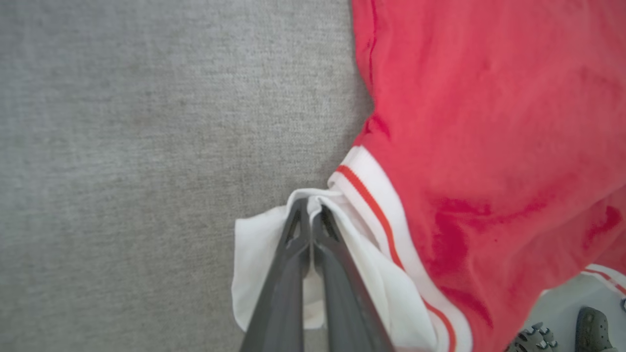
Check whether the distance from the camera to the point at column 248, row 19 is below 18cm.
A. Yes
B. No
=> A.
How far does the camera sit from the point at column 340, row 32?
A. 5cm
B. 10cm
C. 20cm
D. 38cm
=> B.
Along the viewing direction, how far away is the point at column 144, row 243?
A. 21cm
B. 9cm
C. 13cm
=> B.
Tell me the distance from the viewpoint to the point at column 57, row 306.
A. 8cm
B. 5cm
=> A.
